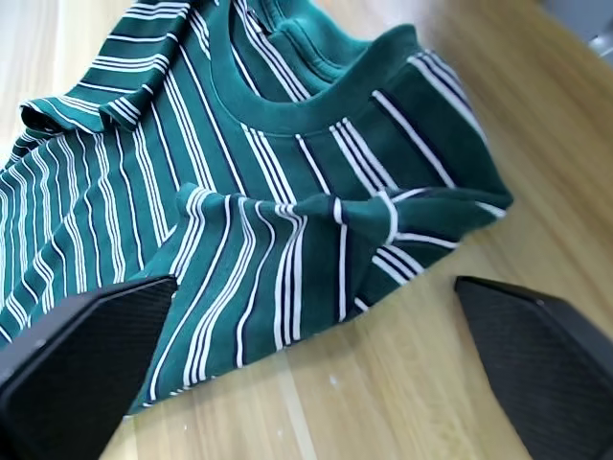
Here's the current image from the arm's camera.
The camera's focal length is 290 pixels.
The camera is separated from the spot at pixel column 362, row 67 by 11 centimeters.
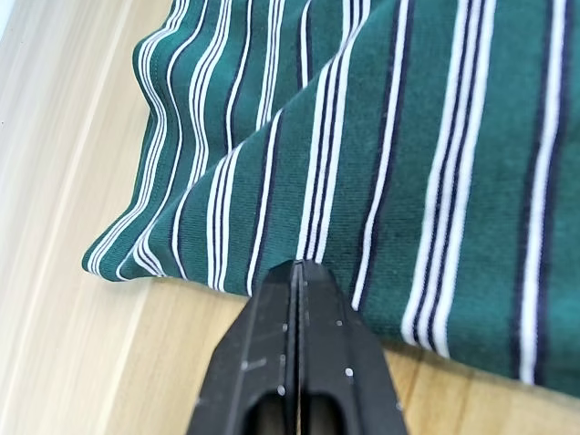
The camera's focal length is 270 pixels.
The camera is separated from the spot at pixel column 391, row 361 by 8 centimeters.
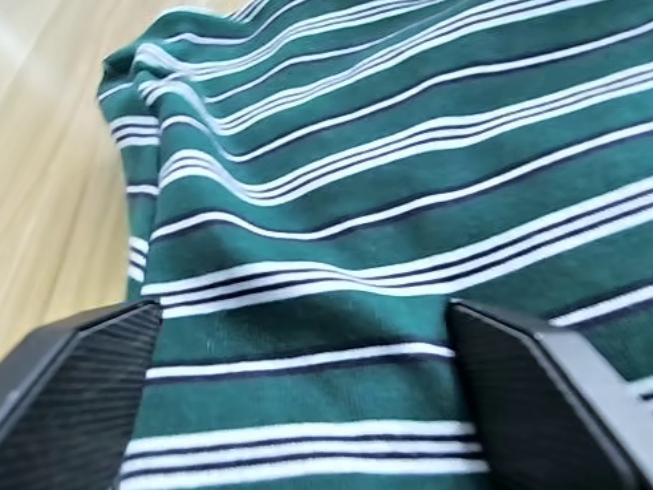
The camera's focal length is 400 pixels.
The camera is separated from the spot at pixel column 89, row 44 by 23 centimeters.
